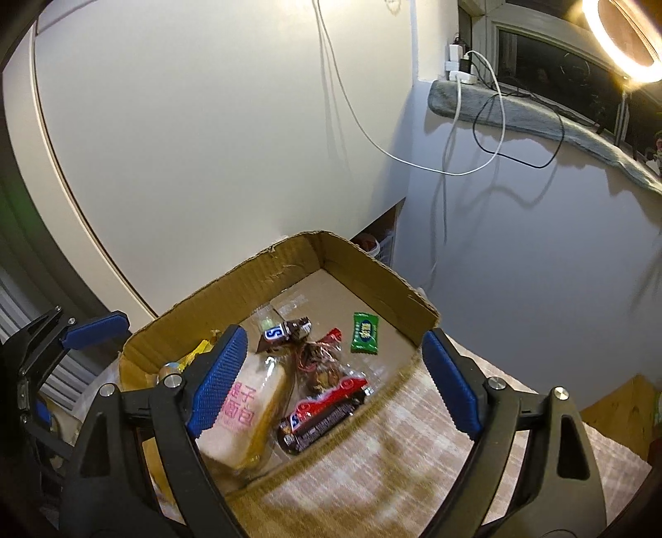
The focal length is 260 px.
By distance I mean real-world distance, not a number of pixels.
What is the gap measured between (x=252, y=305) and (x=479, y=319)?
0.699m

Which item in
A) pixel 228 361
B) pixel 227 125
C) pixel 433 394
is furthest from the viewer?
pixel 227 125

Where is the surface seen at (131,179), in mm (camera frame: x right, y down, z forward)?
(-203, -82, 187)

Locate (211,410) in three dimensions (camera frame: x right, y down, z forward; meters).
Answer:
(-0.041, 0.051, 0.069)

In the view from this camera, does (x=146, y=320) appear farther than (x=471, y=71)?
No

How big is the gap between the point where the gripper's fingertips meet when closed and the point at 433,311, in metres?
0.096

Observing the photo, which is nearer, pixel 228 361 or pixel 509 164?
pixel 228 361

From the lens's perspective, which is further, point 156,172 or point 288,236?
point 288,236

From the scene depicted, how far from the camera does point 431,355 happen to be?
99 mm

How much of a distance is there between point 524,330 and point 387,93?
2.322ft

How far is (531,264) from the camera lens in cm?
47.3

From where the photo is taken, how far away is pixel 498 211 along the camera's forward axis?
1.591 feet

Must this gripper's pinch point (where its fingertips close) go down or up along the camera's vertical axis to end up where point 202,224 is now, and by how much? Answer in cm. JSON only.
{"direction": "up", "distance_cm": 8.1}

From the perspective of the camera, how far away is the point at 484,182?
0.478 m

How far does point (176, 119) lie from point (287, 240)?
0.593ft

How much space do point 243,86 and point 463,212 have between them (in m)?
0.545

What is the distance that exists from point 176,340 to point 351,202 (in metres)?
0.393

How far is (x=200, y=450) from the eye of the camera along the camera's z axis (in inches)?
5.30

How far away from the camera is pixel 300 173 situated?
362mm

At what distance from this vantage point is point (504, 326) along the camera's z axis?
619 millimetres

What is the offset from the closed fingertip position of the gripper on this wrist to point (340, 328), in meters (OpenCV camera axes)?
(0.007, 0.031, 0.120)

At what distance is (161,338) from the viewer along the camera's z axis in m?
0.204

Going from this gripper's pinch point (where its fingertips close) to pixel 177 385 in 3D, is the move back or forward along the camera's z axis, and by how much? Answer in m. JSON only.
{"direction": "back", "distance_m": 0.064}

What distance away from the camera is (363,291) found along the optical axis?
0.265 m

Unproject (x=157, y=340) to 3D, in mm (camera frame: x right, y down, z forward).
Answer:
(-175, 79, 202)

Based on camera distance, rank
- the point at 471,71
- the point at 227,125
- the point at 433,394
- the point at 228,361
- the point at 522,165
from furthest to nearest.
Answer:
the point at 471,71 > the point at 522,165 > the point at 227,125 > the point at 433,394 > the point at 228,361

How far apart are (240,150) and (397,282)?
233mm
